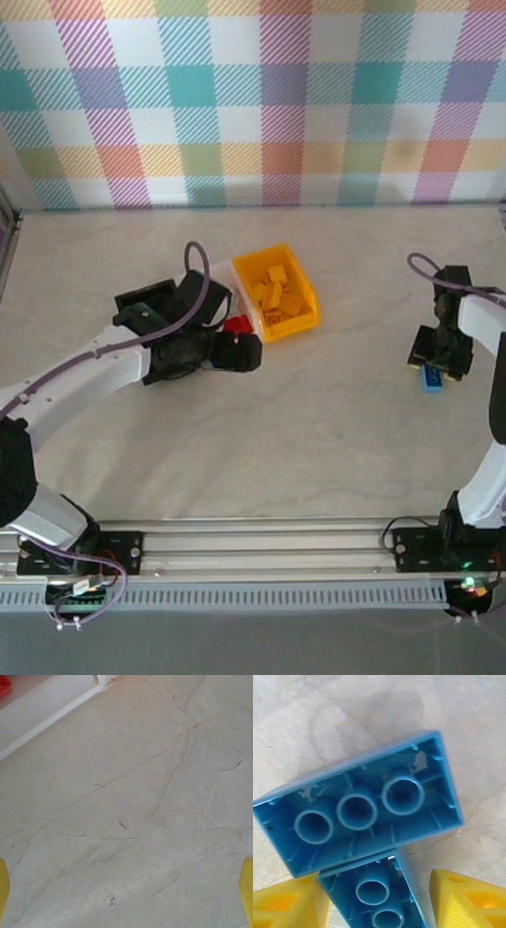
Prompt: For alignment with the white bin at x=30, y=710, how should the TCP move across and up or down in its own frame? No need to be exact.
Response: Shift 53 mm left and 27 mm up.

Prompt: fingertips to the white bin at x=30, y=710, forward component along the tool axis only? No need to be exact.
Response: Roughly 94 mm.

